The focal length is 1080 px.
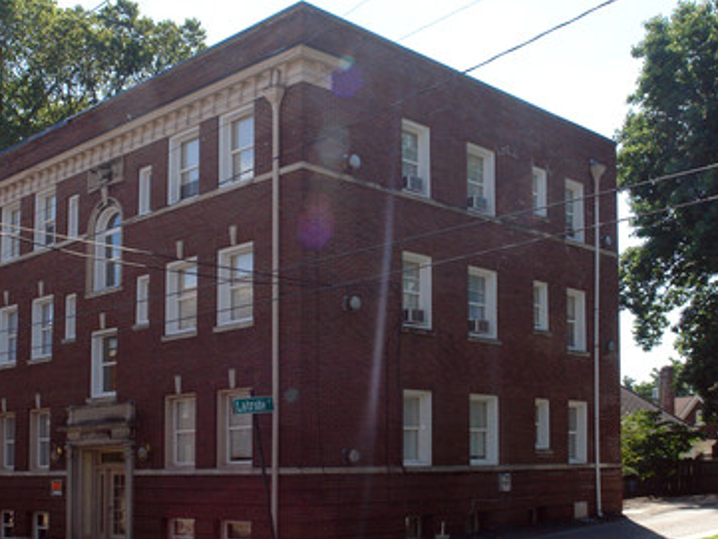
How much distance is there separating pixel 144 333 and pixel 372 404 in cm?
636

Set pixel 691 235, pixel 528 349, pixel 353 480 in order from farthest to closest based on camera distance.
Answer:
pixel 691 235, pixel 528 349, pixel 353 480

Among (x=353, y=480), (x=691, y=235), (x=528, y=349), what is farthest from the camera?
(x=691, y=235)

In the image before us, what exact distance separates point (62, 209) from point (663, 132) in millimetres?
19752

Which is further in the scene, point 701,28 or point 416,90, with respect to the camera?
point 701,28

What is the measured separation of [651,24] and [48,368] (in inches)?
913

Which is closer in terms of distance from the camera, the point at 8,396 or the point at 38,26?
the point at 8,396

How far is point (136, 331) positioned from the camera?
84.8 feet

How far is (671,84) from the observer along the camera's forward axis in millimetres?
35924

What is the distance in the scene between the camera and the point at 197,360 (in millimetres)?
23778

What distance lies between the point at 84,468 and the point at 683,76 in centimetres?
2250

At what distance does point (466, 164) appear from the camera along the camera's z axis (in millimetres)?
26143

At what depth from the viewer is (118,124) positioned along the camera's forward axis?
27244 millimetres

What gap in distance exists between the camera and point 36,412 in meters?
29.8

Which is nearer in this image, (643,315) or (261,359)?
(261,359)

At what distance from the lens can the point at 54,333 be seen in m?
29.2

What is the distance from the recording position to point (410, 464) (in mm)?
23508

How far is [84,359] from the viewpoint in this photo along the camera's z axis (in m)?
27.7

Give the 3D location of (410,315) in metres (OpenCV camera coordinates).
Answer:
(1.13, 1.01, 23.80)

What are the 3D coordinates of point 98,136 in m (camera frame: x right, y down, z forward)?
(-6.80, -3.48, 27.71)

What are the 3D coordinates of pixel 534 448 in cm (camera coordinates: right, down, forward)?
(439, 451, 2743)

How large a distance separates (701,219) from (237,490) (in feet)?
62.1

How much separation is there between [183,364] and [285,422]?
3917mm
